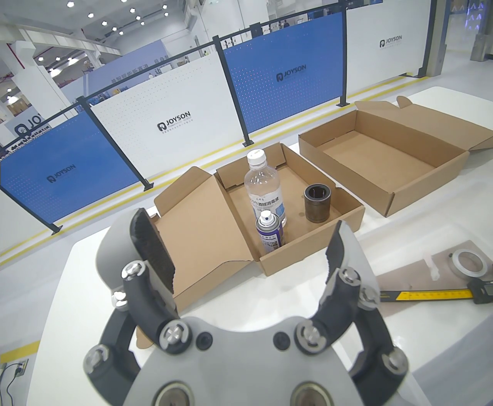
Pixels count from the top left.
Please, the length of the dark metal cylinder sleeve near (317, 195)?
[1] 8.1 centimetres [2] 12.8 centimetres
Answer:
1
What depth does the camera see the spray can near (269, 227) at?
[1] 16.9 centimetres [2] 30.3 centimetres
Answer:
2
Do you think the white cap near (255, 158) or the dark metal cylinder sleeve near (317, 195) is closer to the camera?
[1] the dark metal cylinder sleeve [2] the white cap
Answer:
2
Guess how far the bottle near (262, 182) is from the lens.
[1] 61.8 centimetres [2] 31.8 centimetres [3] 120.1 centimetres [4] 16.4 centimetres
Answer:
2
